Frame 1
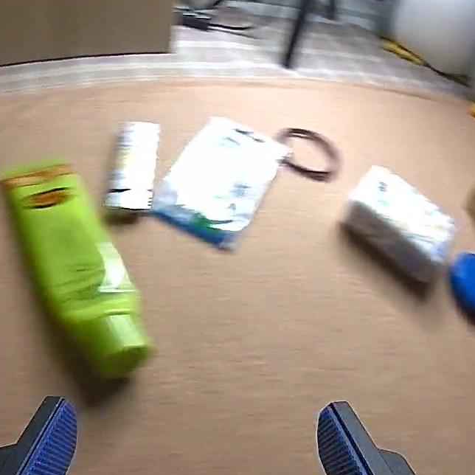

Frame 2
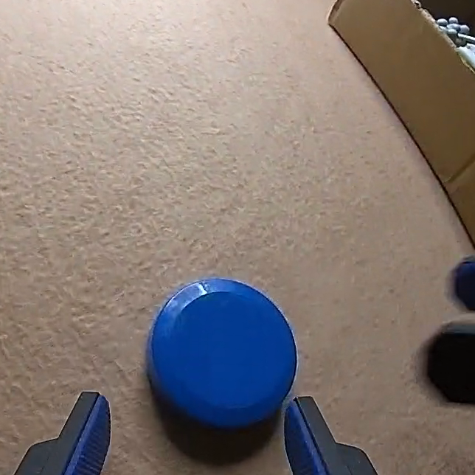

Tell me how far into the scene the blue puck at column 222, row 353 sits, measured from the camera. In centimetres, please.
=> Depth: 14.1 cm.
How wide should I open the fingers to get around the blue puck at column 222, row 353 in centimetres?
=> Roughly 4.9 cm.
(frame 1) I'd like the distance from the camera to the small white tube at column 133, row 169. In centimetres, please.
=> Around 28.2 cm.
